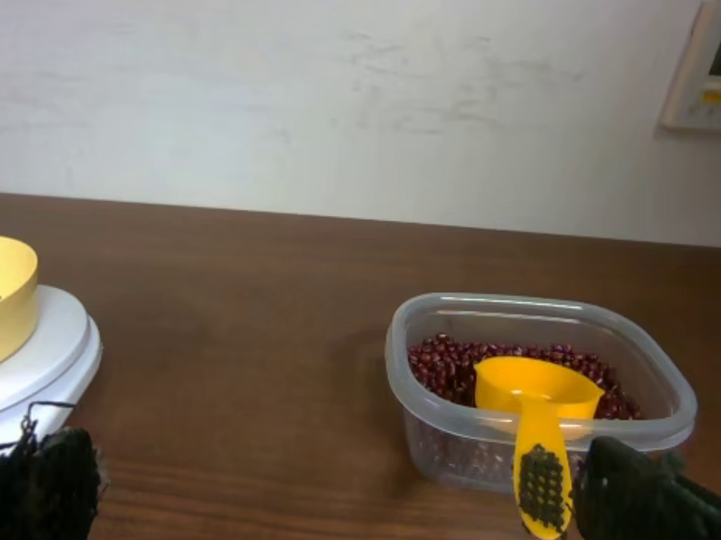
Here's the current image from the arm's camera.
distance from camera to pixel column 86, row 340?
About 339 mm

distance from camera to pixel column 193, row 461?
About 295 mm

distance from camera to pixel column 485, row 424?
About 246 mm

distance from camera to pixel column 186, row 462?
About 293 mm

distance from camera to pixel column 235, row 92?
About 563 mm

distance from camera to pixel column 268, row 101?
About 569 mm

